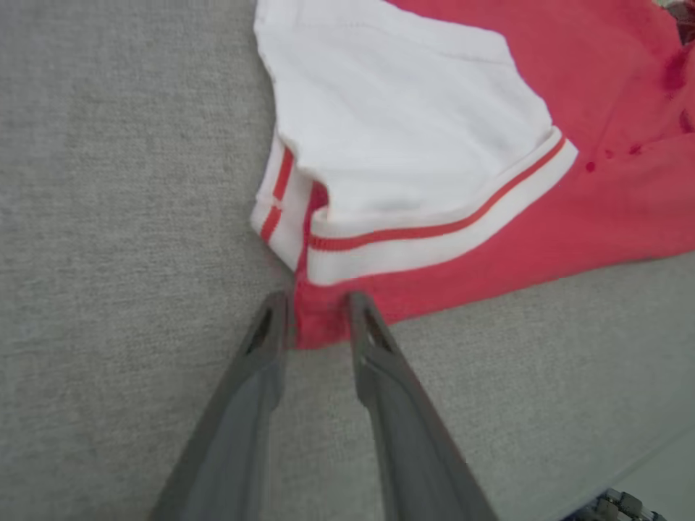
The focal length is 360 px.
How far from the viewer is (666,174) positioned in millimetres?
216

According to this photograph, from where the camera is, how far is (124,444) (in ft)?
0.282

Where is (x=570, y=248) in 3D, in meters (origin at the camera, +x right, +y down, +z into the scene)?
(0.103, -0.005, 0.170)

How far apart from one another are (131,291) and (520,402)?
0.490ft

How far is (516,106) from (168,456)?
0.637ft

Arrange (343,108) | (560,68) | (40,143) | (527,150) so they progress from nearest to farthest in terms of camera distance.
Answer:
(40,143), (343,108), (527,150), (560,68)

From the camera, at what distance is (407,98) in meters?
0.147

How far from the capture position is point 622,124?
8.65 inches

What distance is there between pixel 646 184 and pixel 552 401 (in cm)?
14.0

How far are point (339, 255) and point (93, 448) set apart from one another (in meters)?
0.083

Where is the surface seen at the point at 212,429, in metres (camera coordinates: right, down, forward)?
(-0.023, 0.029, 0.058)

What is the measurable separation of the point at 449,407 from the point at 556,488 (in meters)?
0.062

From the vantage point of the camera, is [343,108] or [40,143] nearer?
[40,143]

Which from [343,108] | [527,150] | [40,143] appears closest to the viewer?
[40,143]

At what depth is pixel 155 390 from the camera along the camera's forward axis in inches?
3.64

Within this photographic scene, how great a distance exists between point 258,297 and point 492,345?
98 mm

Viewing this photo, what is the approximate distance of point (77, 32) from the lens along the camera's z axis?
0.363 ft

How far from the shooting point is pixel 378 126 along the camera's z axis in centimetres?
13.6

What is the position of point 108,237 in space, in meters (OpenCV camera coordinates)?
(-0.068, -0.007, 0.096)

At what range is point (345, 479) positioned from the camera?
0.355ft

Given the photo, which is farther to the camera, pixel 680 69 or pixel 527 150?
pixel 680 69

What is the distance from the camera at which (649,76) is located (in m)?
0.261

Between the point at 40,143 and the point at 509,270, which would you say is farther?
the point at 509,270
